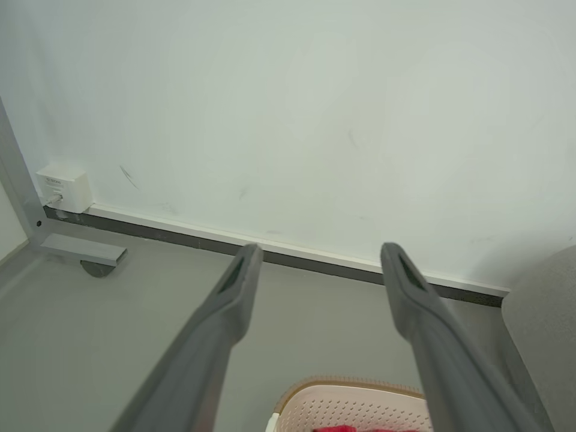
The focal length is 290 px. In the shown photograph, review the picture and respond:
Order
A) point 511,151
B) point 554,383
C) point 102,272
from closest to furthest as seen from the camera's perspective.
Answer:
point 554,383 → point 511,151 → point 102,272

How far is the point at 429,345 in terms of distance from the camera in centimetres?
6.8

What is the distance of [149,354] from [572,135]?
2.926ft

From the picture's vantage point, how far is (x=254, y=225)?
732 mm

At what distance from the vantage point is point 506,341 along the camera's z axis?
56.5 cm

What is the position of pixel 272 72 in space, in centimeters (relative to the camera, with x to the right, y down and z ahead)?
(-2.7, -25.5, 53.5)

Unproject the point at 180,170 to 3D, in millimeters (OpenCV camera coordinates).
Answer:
(-235, -102, 676)

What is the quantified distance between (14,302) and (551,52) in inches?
42.70

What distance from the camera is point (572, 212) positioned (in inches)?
22.68

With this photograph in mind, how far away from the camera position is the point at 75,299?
630 millimetres

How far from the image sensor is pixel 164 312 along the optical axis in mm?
630

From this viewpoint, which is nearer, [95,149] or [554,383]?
[554,383]

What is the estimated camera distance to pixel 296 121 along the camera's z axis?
0.574 metres

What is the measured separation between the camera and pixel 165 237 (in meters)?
0.786

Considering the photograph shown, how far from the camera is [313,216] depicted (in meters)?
0.690

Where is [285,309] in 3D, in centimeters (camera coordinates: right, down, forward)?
(-0.4, 21.6, 67.2)

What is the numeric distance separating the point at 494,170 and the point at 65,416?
2.869 feet

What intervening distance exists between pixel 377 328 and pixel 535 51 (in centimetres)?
60.8

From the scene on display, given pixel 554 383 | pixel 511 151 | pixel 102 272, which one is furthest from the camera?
pixel 102 272

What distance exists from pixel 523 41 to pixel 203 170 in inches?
24.92

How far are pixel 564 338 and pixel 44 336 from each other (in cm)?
92.3

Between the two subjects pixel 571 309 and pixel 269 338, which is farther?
pixel 269 338

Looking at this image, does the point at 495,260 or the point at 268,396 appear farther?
the point at 495,260
